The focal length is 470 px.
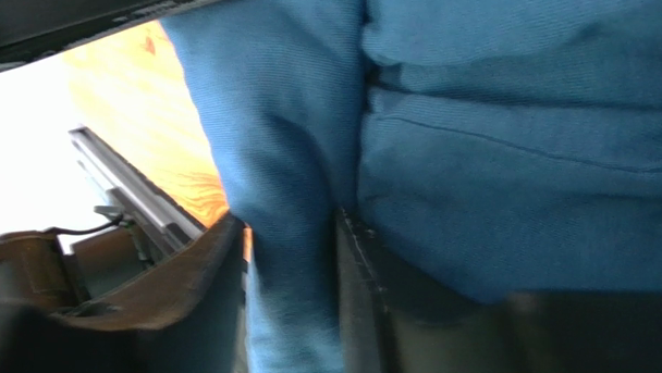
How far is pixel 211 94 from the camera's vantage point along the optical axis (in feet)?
0.417

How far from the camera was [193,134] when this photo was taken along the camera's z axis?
27.2 cm

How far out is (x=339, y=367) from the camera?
14.8cm

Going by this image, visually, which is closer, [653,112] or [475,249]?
[653,112]

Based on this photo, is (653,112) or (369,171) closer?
(653,112)

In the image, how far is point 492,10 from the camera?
101 millimetres

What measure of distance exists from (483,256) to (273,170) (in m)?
0.057

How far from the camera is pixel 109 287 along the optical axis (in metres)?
0.390

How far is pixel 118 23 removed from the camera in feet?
0.366

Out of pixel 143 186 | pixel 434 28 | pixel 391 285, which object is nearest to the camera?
pixel 391 285

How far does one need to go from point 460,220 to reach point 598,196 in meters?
0.031

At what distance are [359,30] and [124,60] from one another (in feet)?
0.898

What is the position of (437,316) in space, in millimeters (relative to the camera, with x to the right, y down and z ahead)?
(15, 18, 68)

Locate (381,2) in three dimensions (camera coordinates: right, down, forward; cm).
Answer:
(1.3, -4.8, 12.2)

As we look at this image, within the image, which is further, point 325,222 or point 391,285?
point 325,222

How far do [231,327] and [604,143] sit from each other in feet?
0.320

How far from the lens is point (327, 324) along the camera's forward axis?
0.467 ft

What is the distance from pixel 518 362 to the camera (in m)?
0.040

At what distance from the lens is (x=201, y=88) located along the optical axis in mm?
128

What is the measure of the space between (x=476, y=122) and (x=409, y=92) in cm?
2.2

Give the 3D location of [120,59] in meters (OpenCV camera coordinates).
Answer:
(-0.163, -0.099, 0.345)

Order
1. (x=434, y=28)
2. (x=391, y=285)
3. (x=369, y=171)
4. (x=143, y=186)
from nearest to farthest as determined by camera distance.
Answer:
(x=391, y=285)
(x=434, y=28)
(x=369, y=171)
(x=143, y=186)

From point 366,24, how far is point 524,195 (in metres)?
0.060
